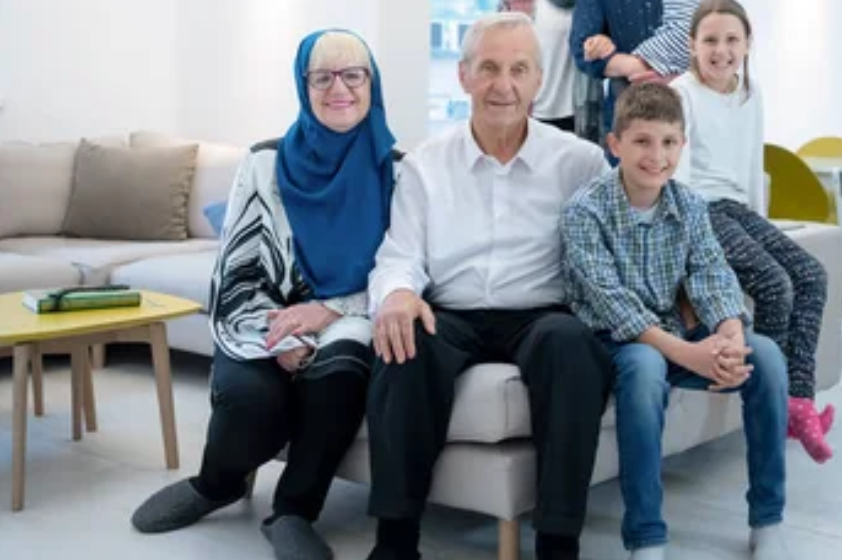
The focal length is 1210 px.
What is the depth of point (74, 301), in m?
3.083
